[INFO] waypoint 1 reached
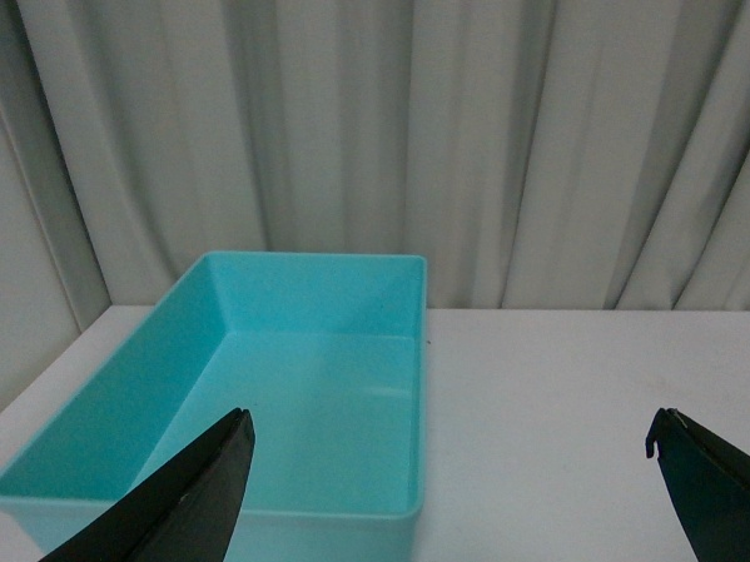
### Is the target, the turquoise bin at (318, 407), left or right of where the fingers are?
left

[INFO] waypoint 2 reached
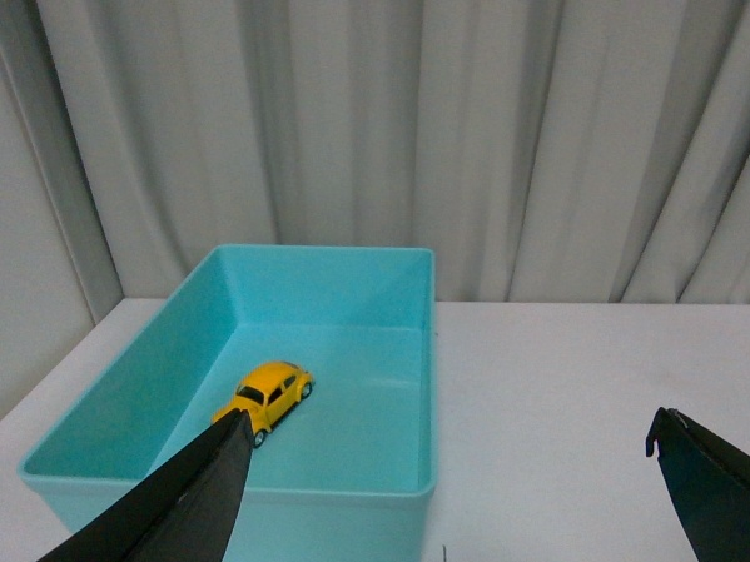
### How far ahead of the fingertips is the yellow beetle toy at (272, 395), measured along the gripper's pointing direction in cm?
~24.5 centimeters

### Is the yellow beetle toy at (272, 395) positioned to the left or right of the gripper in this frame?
left

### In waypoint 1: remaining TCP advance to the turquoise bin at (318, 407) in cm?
~28.1 centimeters

